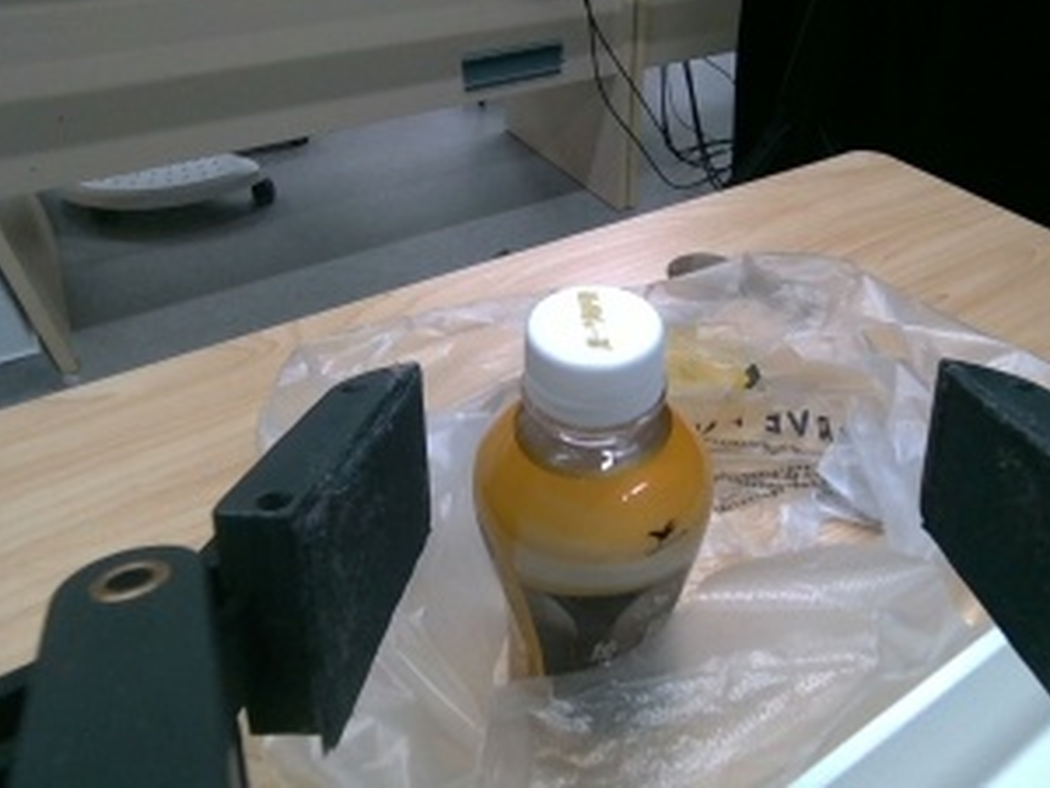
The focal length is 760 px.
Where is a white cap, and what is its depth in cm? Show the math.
Location: (596, 327)
Edges: (526, 357), (663, 357)
Apparent span = 663 - 526 = 137 px
Physical span ≈ 2.8 cm
Depth = focal length · physical span / apparent span = 760 · 2.8 / 137 = 15.5 cm
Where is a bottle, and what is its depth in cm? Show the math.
Location: (589, 460)
Edges: (550, 296), (628, 645)
Apparent span = √((628 - 550)² + (645 - 296)²) = 358 px
Physical span ≈ 8.4 cm
Depth = focal length · physical span / apparent span = 760 · 8.4 / 358 = 17.8 cm
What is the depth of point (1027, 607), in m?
0.082
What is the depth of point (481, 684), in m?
0.205
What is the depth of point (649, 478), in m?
0.167
